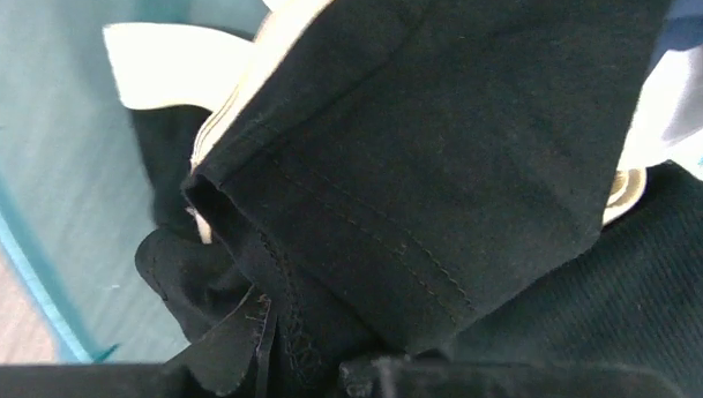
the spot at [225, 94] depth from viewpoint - 8.2 inches
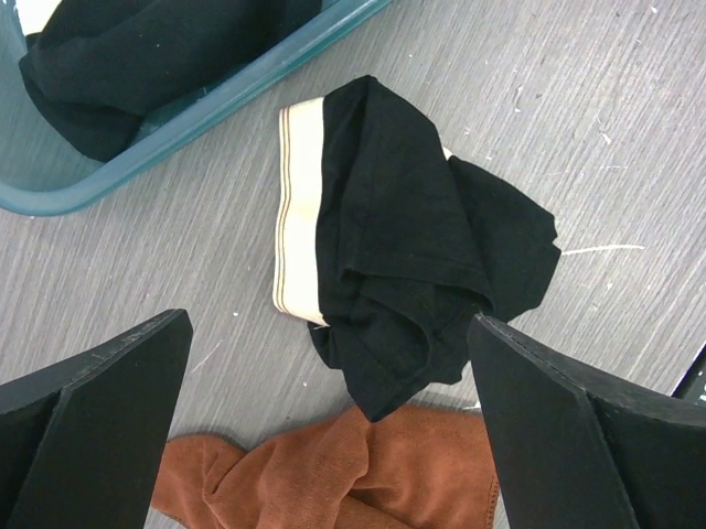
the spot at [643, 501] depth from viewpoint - 2.7 inches
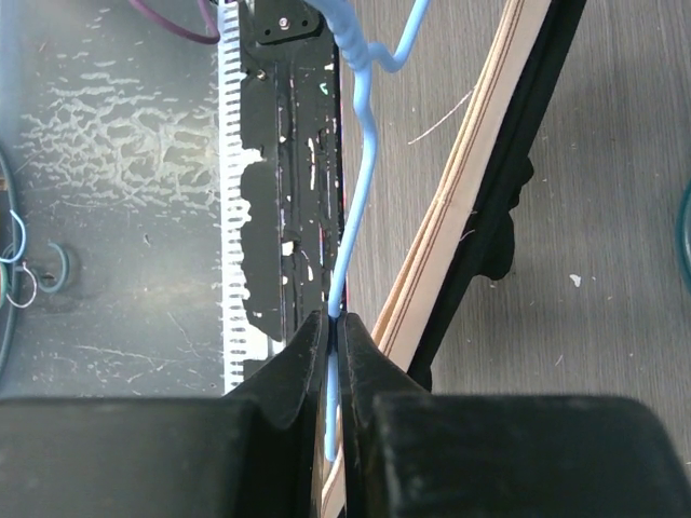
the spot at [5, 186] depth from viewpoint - 22.5 inches
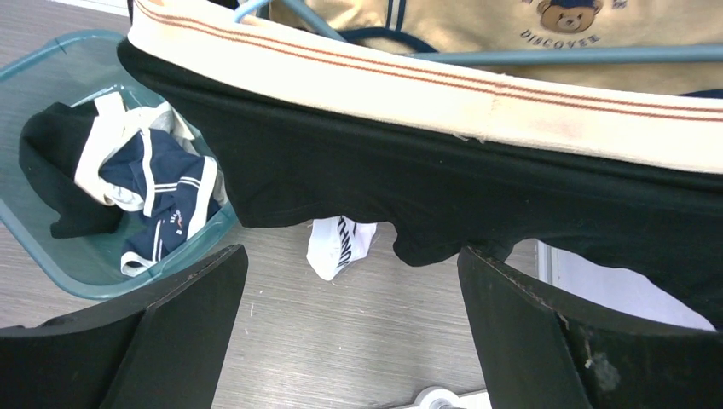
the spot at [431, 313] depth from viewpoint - 19.4 inches
